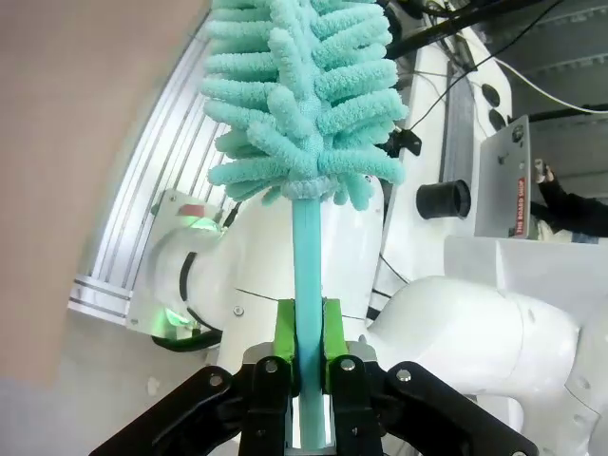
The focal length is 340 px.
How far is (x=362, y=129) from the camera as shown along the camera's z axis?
0.111 m

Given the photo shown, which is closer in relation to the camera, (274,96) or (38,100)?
(274,96)

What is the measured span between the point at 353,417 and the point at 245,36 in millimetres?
120

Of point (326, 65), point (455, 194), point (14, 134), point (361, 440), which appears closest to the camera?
point (361, 440)

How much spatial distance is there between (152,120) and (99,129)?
130 mm

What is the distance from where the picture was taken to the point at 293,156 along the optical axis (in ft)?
0.330

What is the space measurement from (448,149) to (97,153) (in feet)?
2.494

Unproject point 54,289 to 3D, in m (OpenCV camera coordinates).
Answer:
(-0.285, 0.063, 0.317)

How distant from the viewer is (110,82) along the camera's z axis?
0.341 meters

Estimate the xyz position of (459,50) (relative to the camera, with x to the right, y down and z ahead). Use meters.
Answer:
(0.463, -0.548, 0.862)

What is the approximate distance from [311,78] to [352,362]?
91 millimetres

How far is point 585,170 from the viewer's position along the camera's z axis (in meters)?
1.963

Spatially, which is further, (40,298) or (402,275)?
(402,275)

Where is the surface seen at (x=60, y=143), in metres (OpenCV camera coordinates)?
(-0.278, -0.102, 0.314)

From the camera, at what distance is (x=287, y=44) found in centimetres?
8.8

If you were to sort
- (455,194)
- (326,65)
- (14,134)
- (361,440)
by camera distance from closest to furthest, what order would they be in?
(361,440) → (326,65) → (14,134) → (455,194)

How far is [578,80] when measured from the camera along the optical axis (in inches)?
77.66

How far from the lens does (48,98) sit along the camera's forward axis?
29.8 centimetres

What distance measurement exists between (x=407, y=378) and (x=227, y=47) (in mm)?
122

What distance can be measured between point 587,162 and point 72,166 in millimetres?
2955

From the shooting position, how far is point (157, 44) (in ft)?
1.212

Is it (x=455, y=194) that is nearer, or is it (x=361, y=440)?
(x=361, y=440)

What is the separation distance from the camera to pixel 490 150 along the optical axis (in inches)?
32.25
